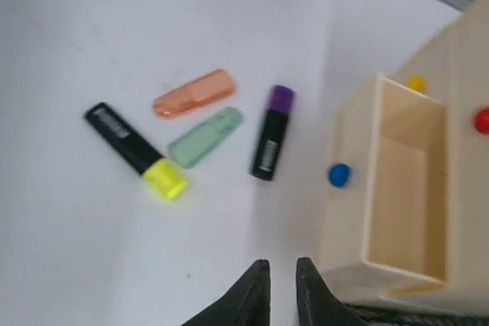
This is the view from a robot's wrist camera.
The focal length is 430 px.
To shove the yellow cap at (162, 175) toward the middle of the image, which side of it do you press on, right or left? Format: JSON
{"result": "left"}

Sliding a ruler held flat across the picture from its bottom edge upward, which of the purple-capped black highlighter at (276, 121) or the blue knob at (338, 173) does the ruler reach first? Format: JSON
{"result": "the blue knob"}

If the camera image were accidentally flipped horizontally once, which side of the gripper would the orange highlighter at (213, 86) be on, right or left? Format: JSON
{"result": "right"}

If the blue knob at (338, 173) were pushed straight toward the red knob at (488, 117), which way would it move from the camera's view, right or left? Format: JSON
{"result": "right"}

If someone pokes the right side of the blue knob at (338, 173) from the camera's perspective, does it slide farther or closer with respect to the yellow cap at (162, 175)? Format: JSON
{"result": "closer"}

In the camera image, if the gripper moves a little to the left, is it moving away from or toward the orange highlighter at (213, 86)? Format: JSON
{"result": "toward"}

